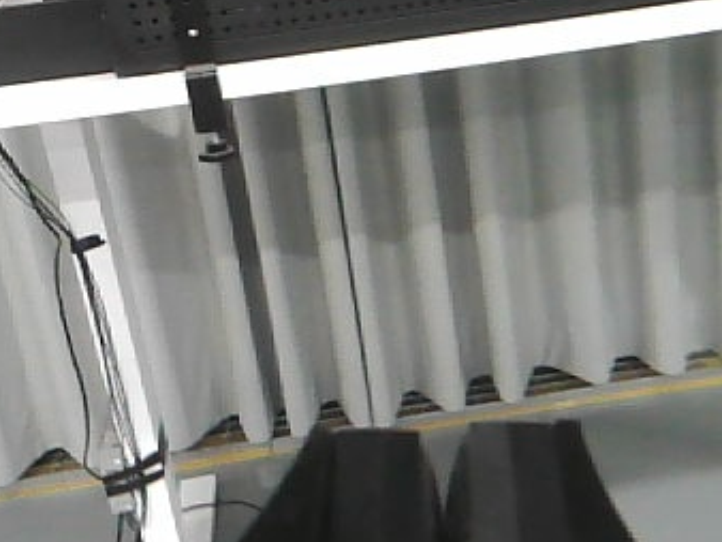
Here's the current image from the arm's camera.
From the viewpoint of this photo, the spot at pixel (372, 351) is 1.85 m away.
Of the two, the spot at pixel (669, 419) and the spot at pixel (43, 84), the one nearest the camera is the spot at pixel (43, 84).
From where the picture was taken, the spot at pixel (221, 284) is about 1.80 m away.
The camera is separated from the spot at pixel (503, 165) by 1.77 m.
